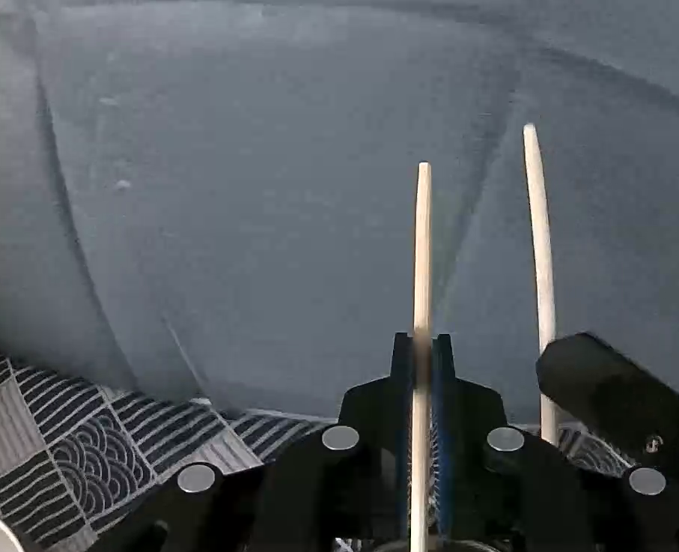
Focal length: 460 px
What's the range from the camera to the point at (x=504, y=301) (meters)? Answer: Approximately 0.237 meters
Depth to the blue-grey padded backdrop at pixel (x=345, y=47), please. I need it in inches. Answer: Approximately 5.6 inches
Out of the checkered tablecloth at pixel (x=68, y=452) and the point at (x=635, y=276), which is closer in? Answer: The point at (x=635, y=276)
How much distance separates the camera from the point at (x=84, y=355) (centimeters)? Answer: Approximately 32.5 centimeters
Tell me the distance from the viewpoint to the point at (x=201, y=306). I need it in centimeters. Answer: Approximately 26.0 centimeters
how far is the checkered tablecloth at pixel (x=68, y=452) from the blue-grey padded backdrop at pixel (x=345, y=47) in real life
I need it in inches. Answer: Approximately 14.2 inches
